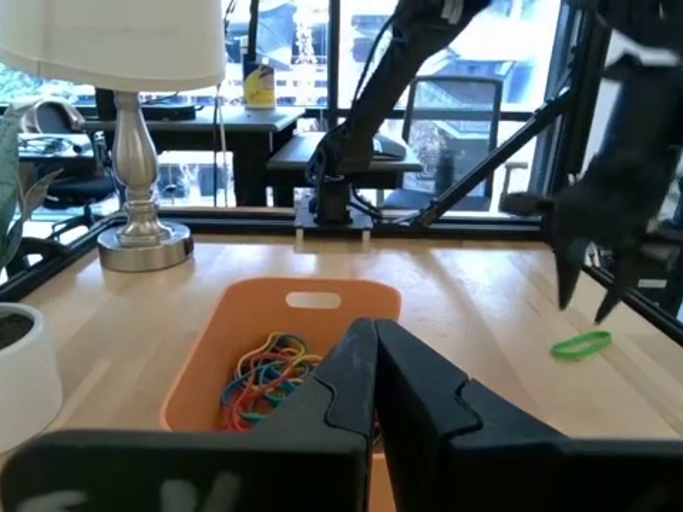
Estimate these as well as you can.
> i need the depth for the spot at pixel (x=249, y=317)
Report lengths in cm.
39
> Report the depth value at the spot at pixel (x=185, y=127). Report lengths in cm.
125
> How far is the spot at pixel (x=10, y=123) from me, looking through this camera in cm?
32
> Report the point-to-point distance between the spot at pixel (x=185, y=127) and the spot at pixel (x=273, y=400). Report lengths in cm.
110
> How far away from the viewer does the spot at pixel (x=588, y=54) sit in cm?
65
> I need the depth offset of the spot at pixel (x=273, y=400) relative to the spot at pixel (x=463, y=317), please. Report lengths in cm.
-19
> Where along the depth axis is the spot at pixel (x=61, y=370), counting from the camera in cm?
39
